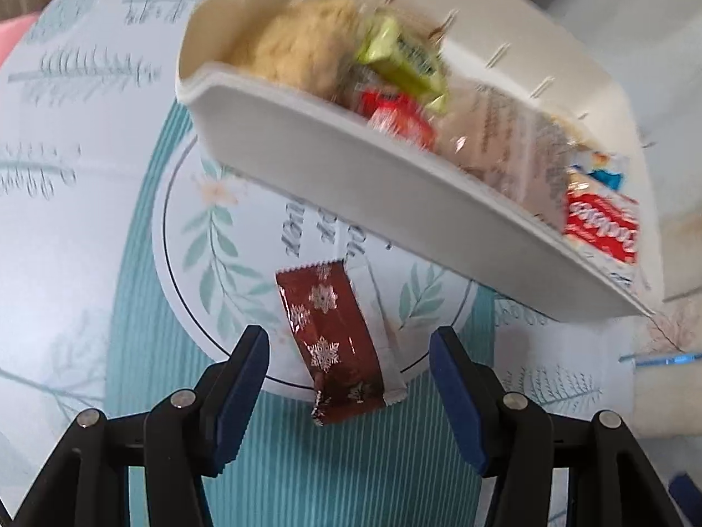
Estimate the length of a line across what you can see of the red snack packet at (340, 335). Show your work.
Real size ≈ 7.9 cm
Opposite edges: (322, 263), (361, 413)
Apparent size = √((361 - 322)² + (413 - 263)²) = 155 px
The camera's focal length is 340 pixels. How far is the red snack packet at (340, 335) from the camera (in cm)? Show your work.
Distance from the camera = focal length × real size / apparent size = 340 × 7.9 / 155 = 17.3 cm
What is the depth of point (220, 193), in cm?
17.5
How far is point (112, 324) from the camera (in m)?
0.139
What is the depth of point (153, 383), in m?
0.138
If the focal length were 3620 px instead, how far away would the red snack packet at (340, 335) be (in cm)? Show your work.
Distance from the camera = focal length × real size / apparent size = 3620 × 7.9 / 155 = 184.5 cm
